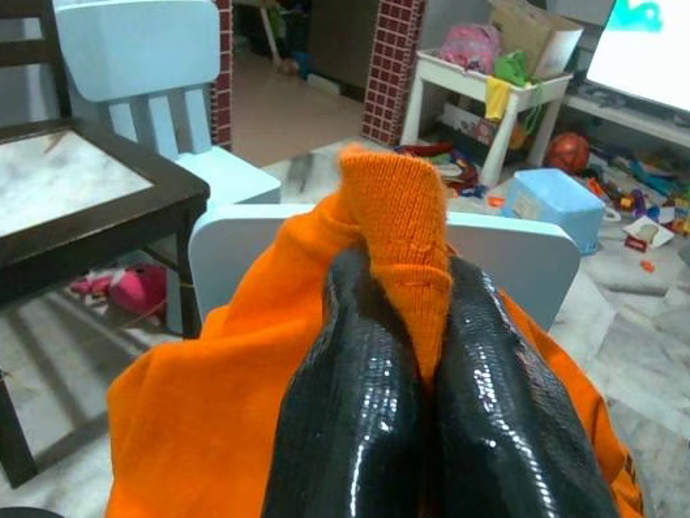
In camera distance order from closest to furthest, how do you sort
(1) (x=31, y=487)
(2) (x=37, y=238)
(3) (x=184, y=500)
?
(3) (x=184, y=500) < (2) (x=37, y=238) < (1) (x=31, y=487)

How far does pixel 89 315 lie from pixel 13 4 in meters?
0.63

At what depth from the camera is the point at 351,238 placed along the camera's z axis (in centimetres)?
10.3

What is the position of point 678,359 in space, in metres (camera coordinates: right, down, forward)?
(0.841, 0.254, 1.297)

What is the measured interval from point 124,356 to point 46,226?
0.44 meters

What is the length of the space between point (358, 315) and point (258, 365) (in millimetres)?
50

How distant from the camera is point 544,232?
50.4cm

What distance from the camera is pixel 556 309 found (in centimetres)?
54.3

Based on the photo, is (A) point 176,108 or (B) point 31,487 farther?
(A) point 176,108

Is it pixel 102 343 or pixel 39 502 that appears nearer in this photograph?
pixel 39 502

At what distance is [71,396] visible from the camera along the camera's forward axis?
103.6 cm

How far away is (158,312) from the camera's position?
3.975 ft

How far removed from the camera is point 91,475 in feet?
3.03

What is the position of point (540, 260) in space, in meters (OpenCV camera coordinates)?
(0.193, 0.001, 0.514)

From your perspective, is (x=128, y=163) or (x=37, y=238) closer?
(x=37, y=238)

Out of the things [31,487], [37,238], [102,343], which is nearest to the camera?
[37,238]

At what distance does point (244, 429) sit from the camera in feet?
0.36

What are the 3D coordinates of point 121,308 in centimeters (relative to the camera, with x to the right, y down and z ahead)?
(-50.6, 11.1, 123.2)

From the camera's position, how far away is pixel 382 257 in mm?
70

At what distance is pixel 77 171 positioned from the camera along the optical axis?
0.89 meters

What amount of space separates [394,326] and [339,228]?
0.04m

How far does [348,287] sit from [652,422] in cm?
129.7

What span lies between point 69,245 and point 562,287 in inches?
25.15
